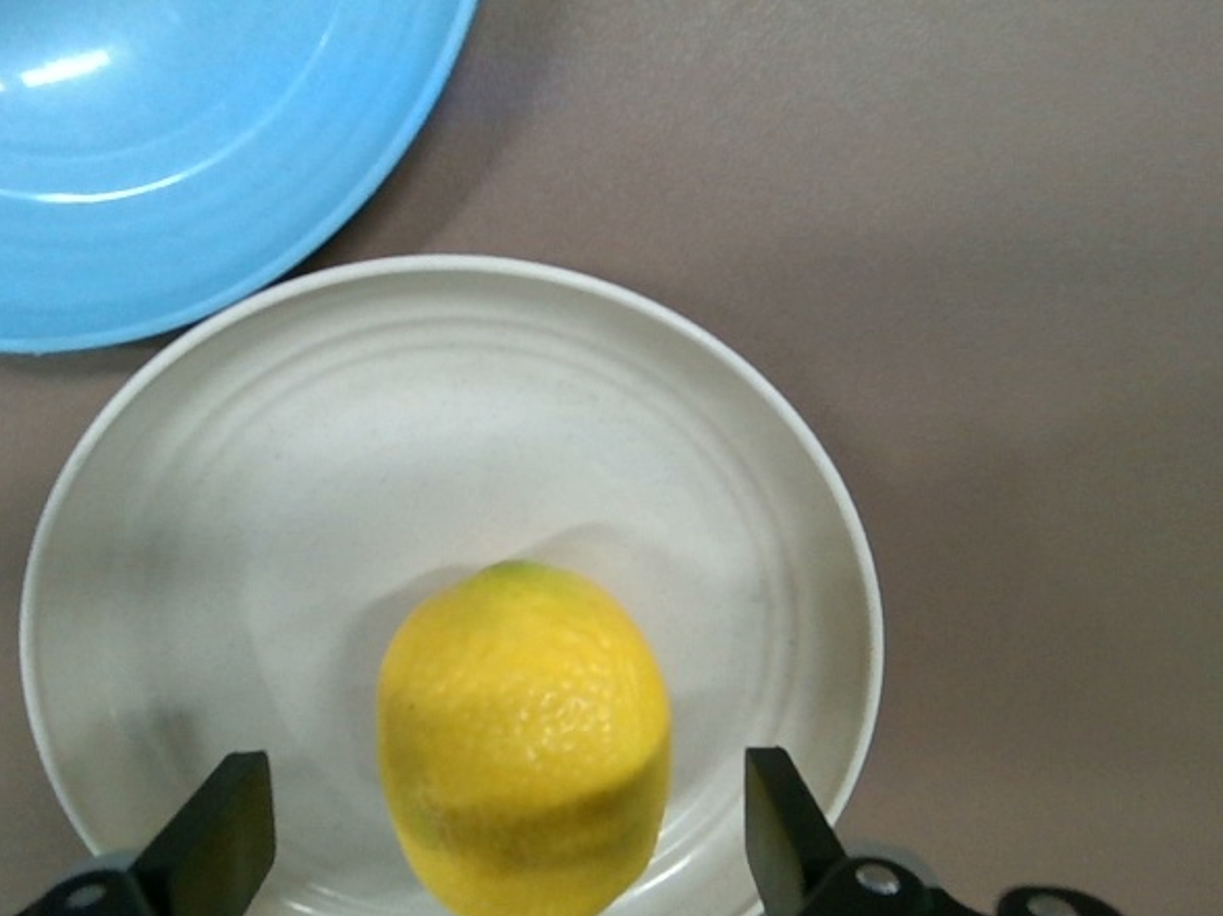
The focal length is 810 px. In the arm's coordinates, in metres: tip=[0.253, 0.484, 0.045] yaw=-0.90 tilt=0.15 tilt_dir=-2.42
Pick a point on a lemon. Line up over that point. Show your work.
Lemon: at (524, 703)
Spot straight below the gripper: (510, 761)
Offset right in the image ≈ 0.002 m
Offset up in the image ≈ 0.011 m
Image right, in the arm's axes = (cos(yaw), sin(yaw)) = (cos(-0.90), sin(-0.90)) = (0.622, -0.783)
Image up, in the arm's axes = (-sin(yaw), cos(yaw)) = (0.783, 0.622)
Move = offset right × image right + offset up × image up = 0.002 × (0.622, -0.783) + 0.011 × (0.783, 0.622) = (0.010, 0.005) m
New position = tip + move = (0.253, 0.484) + (0.010, 0.005) = (0.263, 0.489) m
Length of the move = √(0.010² + 0.005²) = 0.011 m
Lined up to begin with (within 0.02 m)? 0.011 < 0.02, so yes
